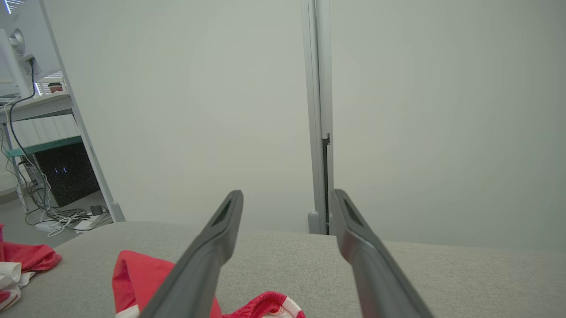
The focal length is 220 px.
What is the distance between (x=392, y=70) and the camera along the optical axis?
20.41 inches

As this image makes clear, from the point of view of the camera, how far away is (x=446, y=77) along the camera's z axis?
1.614 ft

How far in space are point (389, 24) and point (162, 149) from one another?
0.81m

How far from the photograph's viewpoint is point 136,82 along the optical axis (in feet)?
2.43

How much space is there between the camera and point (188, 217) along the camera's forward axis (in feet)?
2.96

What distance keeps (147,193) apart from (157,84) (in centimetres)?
45.5

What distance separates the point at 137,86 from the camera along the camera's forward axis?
0.74 meters

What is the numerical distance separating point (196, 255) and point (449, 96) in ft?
2.11

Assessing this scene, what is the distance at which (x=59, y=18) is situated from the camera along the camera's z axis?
2.381 ft

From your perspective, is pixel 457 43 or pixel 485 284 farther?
pixel 457 43

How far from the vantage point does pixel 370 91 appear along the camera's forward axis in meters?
0.55

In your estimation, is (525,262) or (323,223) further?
(323,223)

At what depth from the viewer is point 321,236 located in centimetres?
41.3

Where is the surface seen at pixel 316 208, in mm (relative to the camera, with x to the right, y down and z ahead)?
(110, 103, 716)

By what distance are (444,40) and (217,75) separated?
587 millimetres

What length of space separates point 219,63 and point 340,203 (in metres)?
0.68

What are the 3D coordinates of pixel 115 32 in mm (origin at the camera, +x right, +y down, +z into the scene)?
(-552, -476, 693)

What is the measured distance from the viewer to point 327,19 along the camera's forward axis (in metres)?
0.52

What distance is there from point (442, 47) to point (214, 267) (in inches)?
25.26

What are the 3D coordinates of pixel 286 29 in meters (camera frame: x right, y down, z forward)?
(0.009, -0.381, 0.558)

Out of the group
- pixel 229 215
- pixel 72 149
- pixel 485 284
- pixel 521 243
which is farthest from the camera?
pixel 72 149

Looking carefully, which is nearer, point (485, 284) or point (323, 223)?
point (485, 284)

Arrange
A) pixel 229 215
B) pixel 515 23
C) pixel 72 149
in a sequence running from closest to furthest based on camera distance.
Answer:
1. pixel 229 215
2. pixel 515 23
3. pixel 72 149
